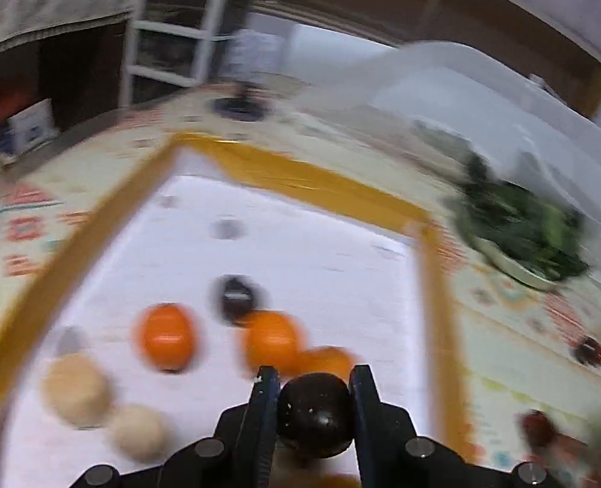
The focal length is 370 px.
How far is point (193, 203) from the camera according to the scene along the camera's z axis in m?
0.294

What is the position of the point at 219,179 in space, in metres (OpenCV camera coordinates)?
(-0.072, -0.058, 0.321)

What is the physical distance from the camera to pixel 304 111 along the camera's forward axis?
48.8 centimetres

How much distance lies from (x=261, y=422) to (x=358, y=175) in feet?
1.205

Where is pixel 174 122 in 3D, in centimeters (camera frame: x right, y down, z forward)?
(-14.9, -14.7, 40.8)

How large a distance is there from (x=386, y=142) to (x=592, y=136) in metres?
0.367

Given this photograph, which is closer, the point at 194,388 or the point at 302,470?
the point at 302,470

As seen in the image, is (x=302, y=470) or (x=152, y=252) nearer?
(x=302, y=470)

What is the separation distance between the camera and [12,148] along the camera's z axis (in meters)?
1.007

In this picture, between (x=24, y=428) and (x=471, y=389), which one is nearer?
(x=24, y=428)

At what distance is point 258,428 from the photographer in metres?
0.083

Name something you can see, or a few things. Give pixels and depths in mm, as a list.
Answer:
- oranges (167,336): 169 mm
- tray (438,306): 239 mm
- dark fruit (314,414): 100 mm

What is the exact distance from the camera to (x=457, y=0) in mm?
1161

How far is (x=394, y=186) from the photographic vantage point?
0.430 meters

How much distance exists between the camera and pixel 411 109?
0.494 metres

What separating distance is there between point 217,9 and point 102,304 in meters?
1.294

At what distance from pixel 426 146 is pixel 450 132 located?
65mm

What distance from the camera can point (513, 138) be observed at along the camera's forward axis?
50.5 cm
